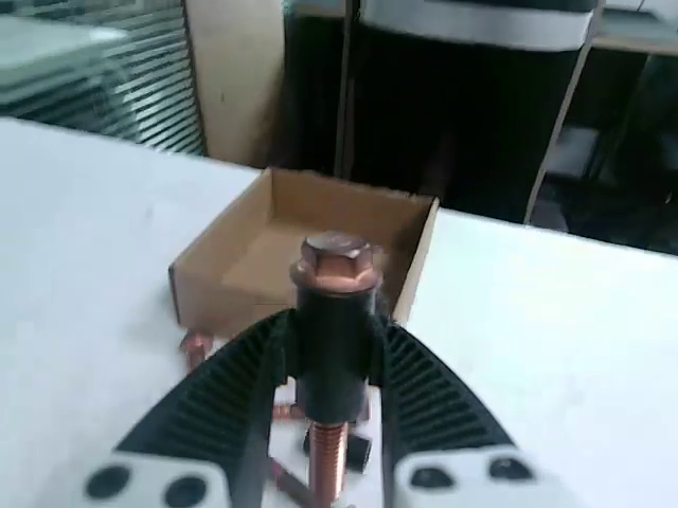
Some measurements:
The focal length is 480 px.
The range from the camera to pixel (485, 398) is 30 centimeters.
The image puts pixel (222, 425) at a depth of 9 centimeters.
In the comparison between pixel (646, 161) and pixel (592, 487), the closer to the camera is pixel (592, 487).
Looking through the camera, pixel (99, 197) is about 47 centimeters away.
